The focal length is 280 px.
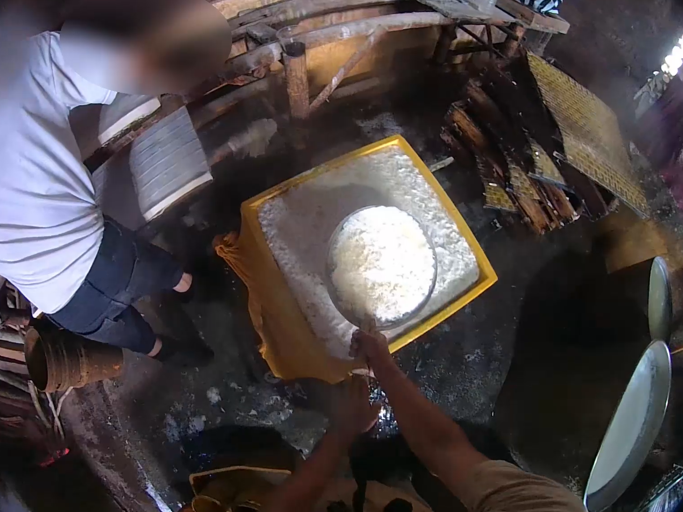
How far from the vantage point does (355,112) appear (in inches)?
58.94

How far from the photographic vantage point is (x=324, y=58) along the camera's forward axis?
117.2 cm

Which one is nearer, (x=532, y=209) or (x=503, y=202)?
(x=532, y=209)

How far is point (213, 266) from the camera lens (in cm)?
130.4

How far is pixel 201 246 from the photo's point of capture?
1301 millimetres

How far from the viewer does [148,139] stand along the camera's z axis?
0.804m

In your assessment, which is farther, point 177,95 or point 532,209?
point 532,209

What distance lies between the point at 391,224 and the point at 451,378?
3.182ft

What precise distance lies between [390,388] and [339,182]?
571mm

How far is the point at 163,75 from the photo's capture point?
57.5cm

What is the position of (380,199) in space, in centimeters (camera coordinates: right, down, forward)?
(11.3, -16.5, 78.5)

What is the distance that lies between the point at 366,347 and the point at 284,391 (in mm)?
825

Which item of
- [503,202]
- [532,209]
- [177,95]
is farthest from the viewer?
[503,202]

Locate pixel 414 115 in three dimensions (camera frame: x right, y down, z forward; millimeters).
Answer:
(463, -882, 1544)

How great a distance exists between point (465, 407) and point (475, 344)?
328 millimetres

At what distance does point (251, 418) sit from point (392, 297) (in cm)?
99.8

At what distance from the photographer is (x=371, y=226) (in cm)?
64.4

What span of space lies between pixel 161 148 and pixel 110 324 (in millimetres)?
643

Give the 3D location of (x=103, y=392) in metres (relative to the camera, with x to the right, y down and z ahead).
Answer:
(-1.475, 0.862, 1.073)

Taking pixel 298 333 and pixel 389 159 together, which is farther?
pixel 389 159

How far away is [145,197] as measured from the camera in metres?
0.752

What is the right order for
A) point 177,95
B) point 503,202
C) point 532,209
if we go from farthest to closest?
point 503,202 > point 532,209 > point 177,95

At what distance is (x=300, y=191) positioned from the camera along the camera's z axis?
777 mm
